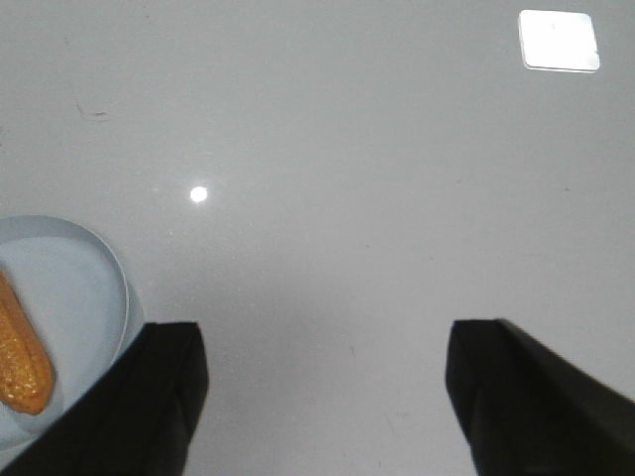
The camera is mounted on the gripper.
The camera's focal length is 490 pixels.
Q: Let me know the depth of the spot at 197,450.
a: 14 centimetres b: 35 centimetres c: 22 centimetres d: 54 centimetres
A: b
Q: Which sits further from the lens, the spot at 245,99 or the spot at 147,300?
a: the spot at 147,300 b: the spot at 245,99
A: b
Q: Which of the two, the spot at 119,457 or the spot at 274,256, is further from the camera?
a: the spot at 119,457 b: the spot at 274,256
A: b
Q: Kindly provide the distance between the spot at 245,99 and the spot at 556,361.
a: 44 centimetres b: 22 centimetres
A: a
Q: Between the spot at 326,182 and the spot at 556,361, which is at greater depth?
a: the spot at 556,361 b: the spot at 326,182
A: b
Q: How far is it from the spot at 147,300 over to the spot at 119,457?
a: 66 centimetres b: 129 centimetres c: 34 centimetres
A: c
